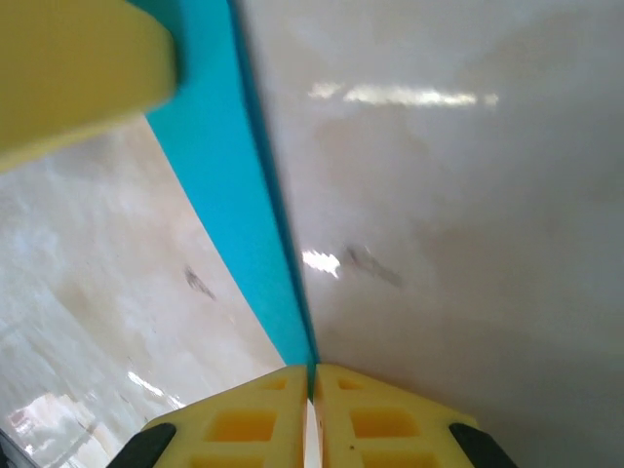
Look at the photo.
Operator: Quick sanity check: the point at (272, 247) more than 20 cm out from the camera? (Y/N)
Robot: N
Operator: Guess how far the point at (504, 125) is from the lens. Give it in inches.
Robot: roughly 2 in
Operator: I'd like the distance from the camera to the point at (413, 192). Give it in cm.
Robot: roughly 7 cm
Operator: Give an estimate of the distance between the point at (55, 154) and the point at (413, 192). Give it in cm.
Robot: roughly 12 cm
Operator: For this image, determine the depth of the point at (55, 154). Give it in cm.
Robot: roughly 12 cm
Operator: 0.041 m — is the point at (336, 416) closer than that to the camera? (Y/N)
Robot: N
